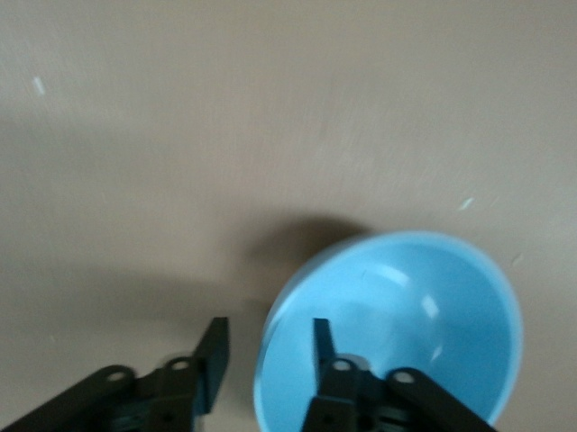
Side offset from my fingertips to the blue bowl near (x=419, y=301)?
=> right: 8.1 cm
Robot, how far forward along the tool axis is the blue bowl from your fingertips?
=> 3.0 cm
